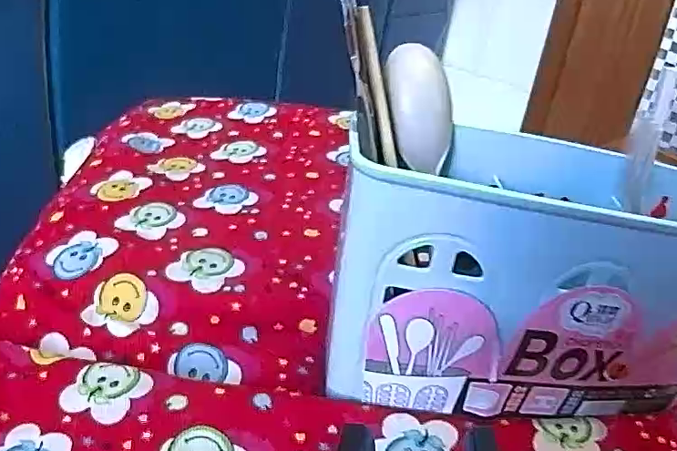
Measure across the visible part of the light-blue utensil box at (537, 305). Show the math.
Physical span: about 12.5 cm
Opposite edges: (527, 415), (554, 139)
Apparent span = sqrt((554 - 527)^2 + (415 - 139)^2) = 277 px
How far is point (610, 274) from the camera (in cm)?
20.7
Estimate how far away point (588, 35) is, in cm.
138.1
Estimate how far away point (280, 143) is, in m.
0.42
